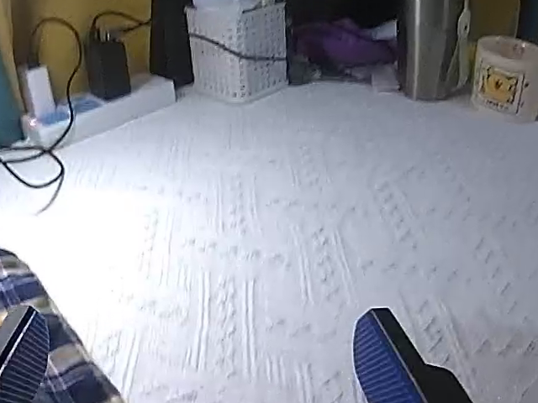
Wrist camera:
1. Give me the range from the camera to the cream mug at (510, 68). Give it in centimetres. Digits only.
50.2
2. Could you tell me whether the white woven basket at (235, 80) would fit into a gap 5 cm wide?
No.
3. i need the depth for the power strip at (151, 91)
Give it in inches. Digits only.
24.6
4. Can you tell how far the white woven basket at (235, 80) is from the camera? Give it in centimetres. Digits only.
61.2
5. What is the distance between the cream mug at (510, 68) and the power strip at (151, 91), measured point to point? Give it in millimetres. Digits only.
431
